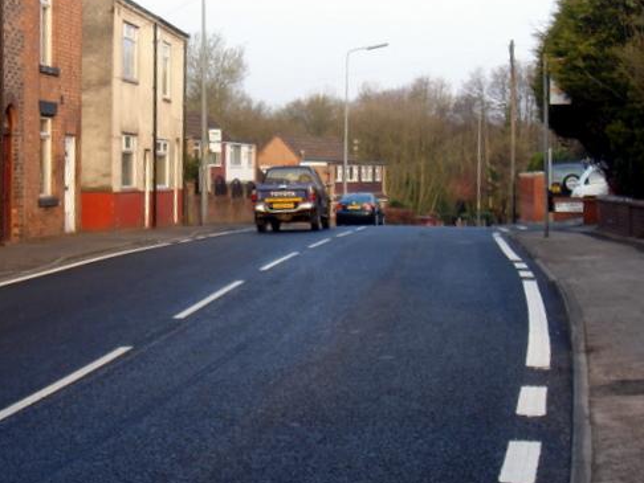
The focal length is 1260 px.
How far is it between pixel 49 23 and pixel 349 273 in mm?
13723

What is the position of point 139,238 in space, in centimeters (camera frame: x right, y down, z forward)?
(-415, -6, 2844)

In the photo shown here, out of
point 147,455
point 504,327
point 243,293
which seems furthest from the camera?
point 243,293

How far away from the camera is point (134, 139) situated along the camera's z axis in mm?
36323

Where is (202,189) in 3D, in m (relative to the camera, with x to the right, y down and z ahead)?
(-3.58, -1.54, 37.32)

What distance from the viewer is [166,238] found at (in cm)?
2881

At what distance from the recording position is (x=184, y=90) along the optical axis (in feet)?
144

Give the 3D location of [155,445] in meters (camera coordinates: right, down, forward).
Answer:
(-1.04, 1.27, 7.79)

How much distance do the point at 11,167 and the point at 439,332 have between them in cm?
1594

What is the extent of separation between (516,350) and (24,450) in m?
5.03

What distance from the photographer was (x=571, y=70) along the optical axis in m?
28.8

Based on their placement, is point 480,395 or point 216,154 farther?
point 216,154

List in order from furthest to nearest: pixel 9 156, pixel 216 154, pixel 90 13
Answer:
pixel 216 154 → pixel 90 13 → pixel 9 156

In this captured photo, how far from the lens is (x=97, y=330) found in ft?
41.5

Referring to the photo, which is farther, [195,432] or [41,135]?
[41,135]

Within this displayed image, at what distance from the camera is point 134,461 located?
24.3 ft

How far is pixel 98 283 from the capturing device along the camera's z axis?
57.2 feet

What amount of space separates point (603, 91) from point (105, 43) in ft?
43.6

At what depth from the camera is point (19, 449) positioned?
7.69 m

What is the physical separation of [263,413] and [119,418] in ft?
3.23

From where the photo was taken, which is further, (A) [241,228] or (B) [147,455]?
(A) [241,228]

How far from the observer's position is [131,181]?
36.1 m

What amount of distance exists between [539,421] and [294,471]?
2035 millimetres
